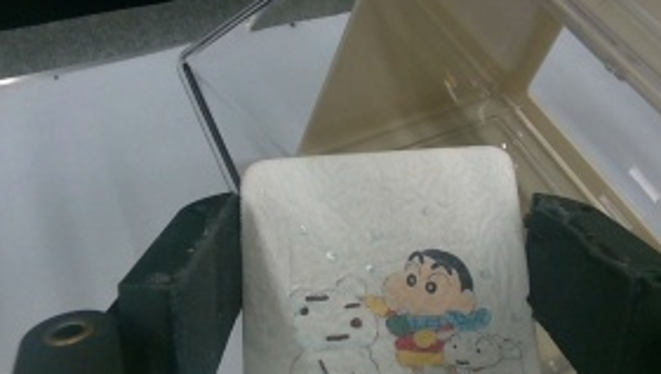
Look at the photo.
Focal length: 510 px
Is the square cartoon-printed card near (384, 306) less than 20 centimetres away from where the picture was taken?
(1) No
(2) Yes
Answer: 2
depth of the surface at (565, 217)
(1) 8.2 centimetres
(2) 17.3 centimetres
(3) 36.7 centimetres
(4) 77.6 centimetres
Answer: 1
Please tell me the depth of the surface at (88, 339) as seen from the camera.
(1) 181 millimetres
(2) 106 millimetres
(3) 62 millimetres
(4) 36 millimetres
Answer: 3
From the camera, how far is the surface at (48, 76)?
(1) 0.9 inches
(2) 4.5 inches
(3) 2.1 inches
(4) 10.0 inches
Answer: 4
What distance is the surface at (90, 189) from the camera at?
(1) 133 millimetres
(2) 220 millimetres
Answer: 2
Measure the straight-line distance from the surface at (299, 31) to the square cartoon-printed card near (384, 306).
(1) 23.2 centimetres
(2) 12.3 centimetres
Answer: 1
